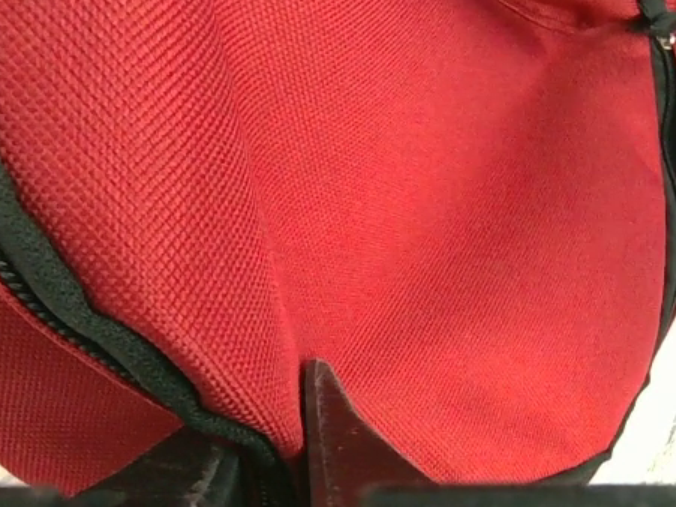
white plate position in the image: not in view
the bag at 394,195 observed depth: 7.8 in
